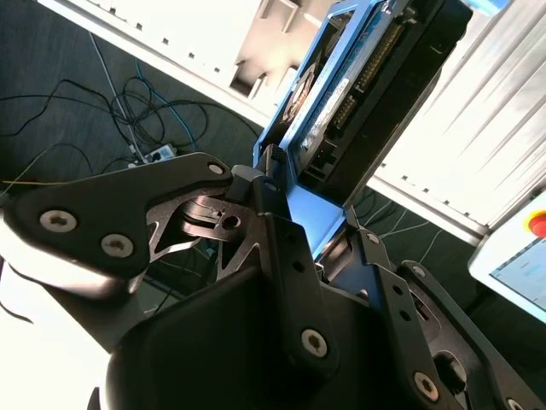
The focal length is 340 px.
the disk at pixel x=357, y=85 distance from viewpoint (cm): 12.5
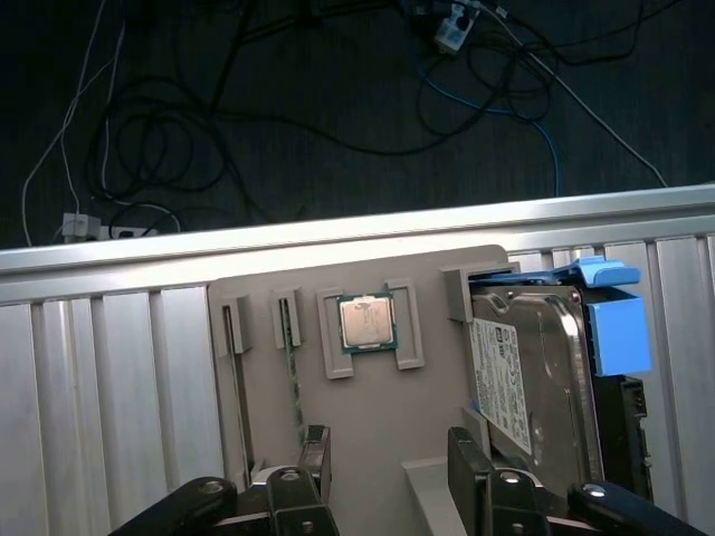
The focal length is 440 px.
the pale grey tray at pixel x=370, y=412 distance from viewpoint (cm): 29.9
